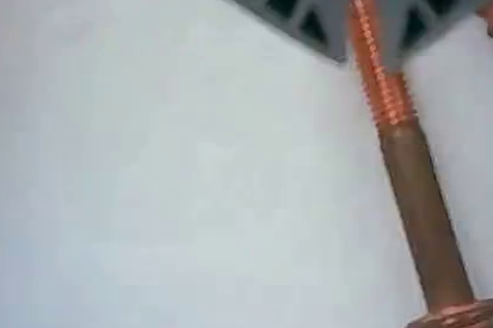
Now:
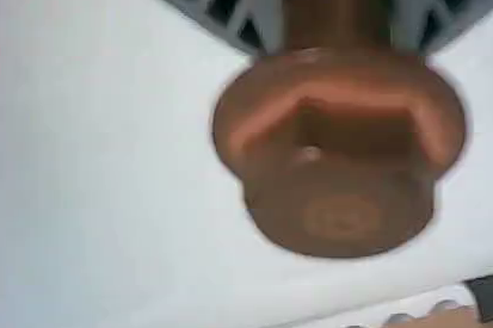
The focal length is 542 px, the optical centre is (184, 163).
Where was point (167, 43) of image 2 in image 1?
out of view
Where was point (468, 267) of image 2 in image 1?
out of view
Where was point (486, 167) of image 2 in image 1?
out of view
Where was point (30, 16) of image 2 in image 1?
out of view
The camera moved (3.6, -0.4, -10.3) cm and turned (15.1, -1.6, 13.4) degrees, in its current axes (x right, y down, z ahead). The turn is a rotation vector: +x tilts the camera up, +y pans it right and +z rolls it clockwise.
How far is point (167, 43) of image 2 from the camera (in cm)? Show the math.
In image 1: out of view, so can't triangulate
Depth by eye ≈ 35.7 cm
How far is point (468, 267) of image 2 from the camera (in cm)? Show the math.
In image 1: out of view, so can't triangulate
Depth by eye ≈ 32.9 cm
